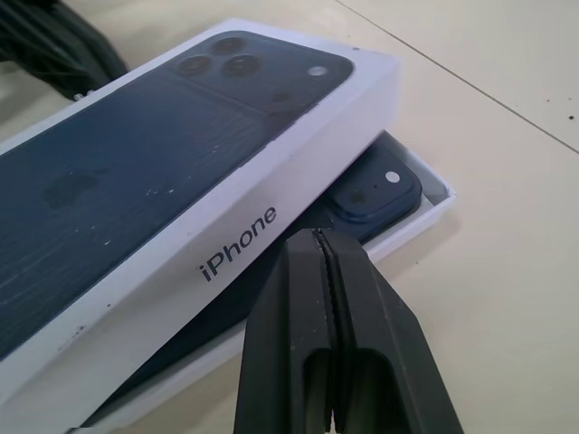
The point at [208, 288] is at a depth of 10 centimetres.
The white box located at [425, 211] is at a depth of 16 centimetres.
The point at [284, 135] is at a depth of 11 centimetres.
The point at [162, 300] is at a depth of 9 centimetres.
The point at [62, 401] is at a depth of 8 centimetres.
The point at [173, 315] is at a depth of 10 centimetres.
